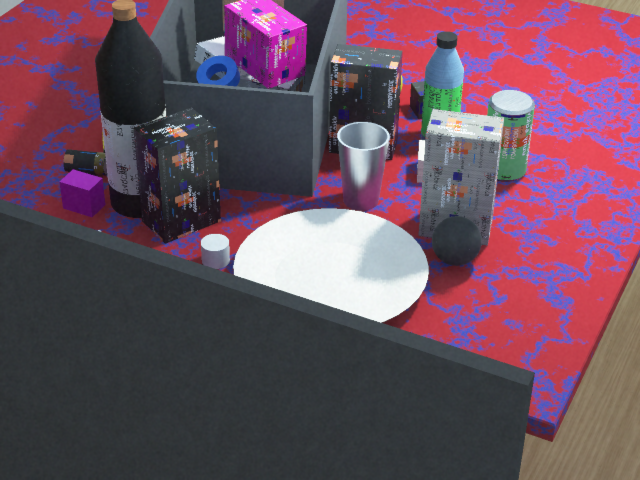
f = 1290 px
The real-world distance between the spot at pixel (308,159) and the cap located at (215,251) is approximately 0.21 meters.
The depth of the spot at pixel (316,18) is 2.11 meters.
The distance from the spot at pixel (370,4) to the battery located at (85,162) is 0.71 meters.
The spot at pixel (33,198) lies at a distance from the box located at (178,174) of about 0.26 meters.
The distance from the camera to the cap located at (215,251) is 1.71 meters.
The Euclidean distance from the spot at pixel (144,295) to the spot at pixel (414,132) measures 0.75 meters.
